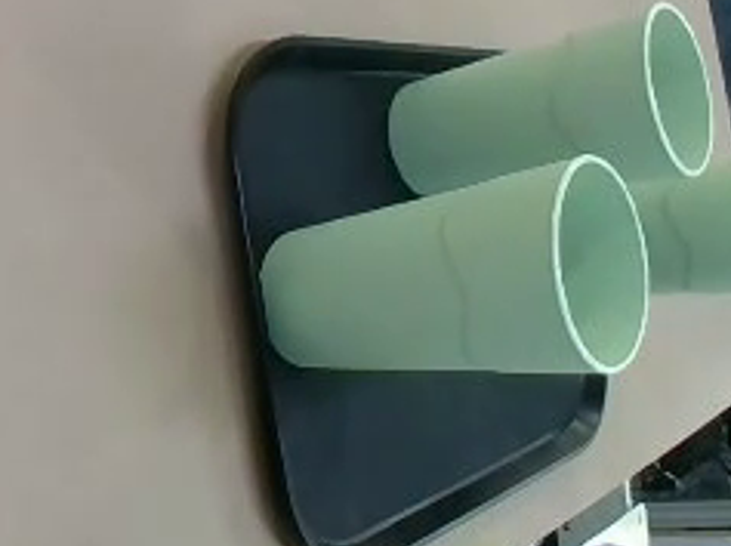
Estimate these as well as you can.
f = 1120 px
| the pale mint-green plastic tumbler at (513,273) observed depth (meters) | 0.409 |
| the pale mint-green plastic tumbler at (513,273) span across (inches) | 2.8 |
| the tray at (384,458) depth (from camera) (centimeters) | 56.7 |
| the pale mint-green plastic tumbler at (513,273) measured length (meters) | 0.169 |
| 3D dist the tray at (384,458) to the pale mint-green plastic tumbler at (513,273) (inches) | 7.5 |
